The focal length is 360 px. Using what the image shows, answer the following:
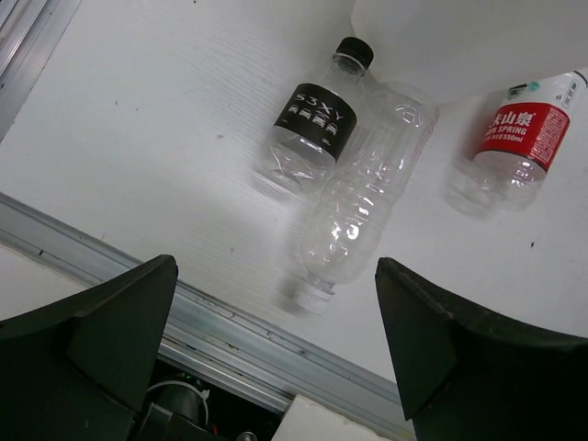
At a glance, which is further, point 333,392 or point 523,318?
point 523,318

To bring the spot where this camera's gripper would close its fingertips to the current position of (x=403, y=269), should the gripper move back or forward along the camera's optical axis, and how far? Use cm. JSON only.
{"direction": "back", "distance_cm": 2.5}

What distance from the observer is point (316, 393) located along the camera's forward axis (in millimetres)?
360

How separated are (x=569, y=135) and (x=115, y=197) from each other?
0.47 meters

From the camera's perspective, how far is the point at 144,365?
4.71 inches

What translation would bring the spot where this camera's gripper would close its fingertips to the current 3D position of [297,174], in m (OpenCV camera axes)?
(0.014, -0.058, 0.148)

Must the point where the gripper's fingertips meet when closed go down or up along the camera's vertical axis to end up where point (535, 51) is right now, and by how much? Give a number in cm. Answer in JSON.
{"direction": "up", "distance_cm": 11.6}

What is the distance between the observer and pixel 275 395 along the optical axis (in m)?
0.35

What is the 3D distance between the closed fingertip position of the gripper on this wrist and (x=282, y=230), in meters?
0.20

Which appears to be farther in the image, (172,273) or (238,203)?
(238,203)

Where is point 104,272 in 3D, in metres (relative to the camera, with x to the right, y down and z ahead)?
(-0.164, 0.044, 0.322)

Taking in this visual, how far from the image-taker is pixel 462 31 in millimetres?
218

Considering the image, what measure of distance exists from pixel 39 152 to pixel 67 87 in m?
0.06

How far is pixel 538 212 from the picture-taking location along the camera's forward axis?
390mm

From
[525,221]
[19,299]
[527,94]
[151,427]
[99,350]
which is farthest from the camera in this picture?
[525,221]

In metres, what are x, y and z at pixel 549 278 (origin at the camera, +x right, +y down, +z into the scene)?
(0.292, 0.061, 0.397)

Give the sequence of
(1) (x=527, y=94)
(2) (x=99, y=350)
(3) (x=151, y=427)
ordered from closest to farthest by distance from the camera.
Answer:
(2) (x=99, y=350) < (3) (x=151, y=427) < (1) (x=527, y=94)

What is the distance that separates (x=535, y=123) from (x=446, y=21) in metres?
0.16

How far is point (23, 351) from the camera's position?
6.7 cm

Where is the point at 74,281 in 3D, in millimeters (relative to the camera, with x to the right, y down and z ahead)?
(-182, 49, 306)

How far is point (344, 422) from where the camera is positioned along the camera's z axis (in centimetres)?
36.1

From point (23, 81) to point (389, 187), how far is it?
331mm

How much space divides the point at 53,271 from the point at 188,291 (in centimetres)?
11.2

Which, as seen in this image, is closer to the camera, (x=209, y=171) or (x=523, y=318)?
(x=209, y=171)

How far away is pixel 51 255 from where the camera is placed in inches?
12.39

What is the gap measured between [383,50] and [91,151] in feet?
0.87

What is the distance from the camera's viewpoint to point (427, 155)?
364 millimetres
